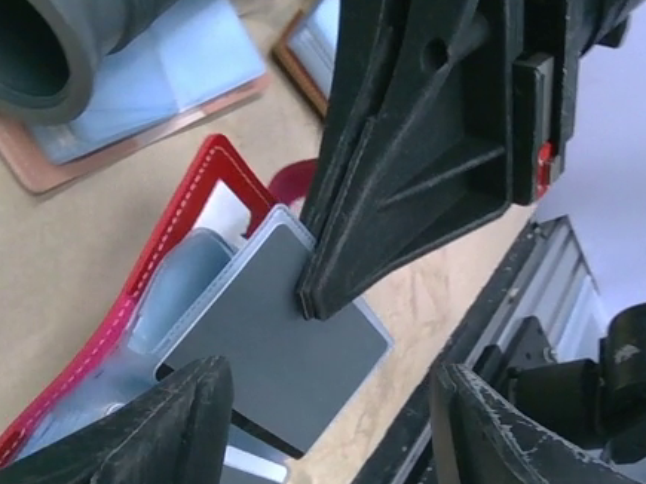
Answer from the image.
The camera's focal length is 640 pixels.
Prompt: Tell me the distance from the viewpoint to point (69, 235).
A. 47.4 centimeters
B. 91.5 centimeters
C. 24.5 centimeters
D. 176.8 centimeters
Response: C

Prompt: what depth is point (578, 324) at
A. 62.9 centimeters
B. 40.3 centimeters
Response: A

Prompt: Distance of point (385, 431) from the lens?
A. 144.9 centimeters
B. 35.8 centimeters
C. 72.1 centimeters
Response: B

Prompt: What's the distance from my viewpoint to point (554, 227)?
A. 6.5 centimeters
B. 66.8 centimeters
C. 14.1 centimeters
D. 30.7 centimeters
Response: B

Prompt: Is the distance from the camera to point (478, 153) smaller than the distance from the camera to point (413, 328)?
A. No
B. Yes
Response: B

